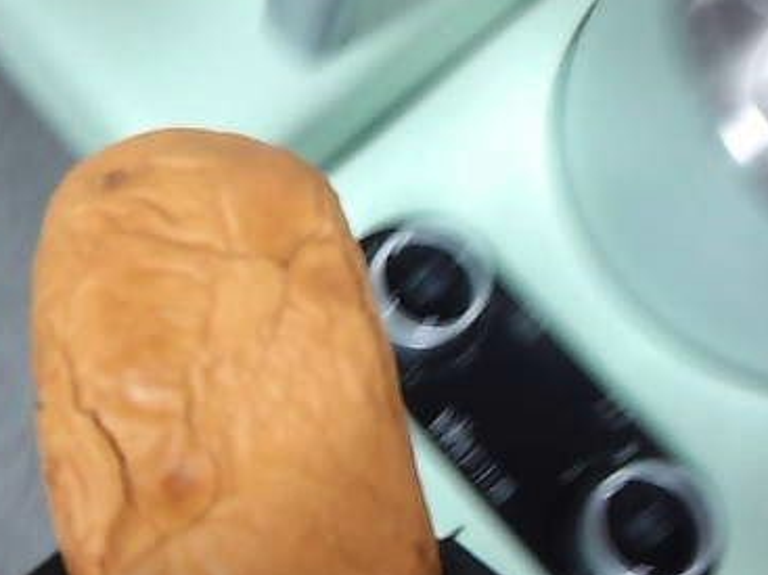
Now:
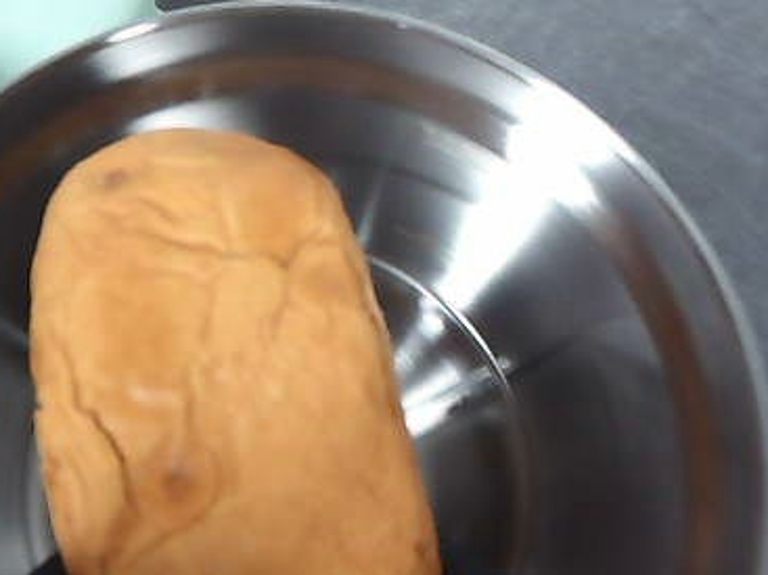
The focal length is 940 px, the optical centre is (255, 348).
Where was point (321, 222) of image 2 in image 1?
moved
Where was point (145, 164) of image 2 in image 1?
moved
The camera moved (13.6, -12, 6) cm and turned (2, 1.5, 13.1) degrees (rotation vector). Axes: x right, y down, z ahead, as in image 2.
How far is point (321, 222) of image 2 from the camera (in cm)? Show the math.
Match in image 1: it moved, so can't triangulate
Estimated depth: about 12.1 cm
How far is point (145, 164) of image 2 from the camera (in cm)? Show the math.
Match in image 1: it moved, so can't triangulate
Estimated depth: about 12.5 cm
